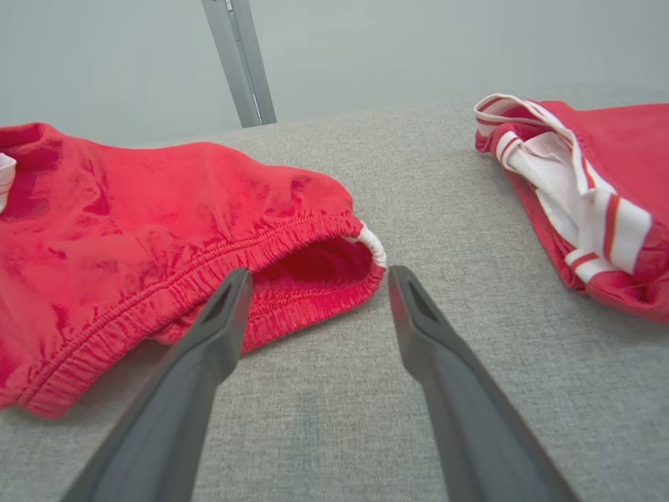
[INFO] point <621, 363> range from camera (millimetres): 141
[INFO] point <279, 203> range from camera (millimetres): 169
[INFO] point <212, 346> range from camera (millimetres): 76
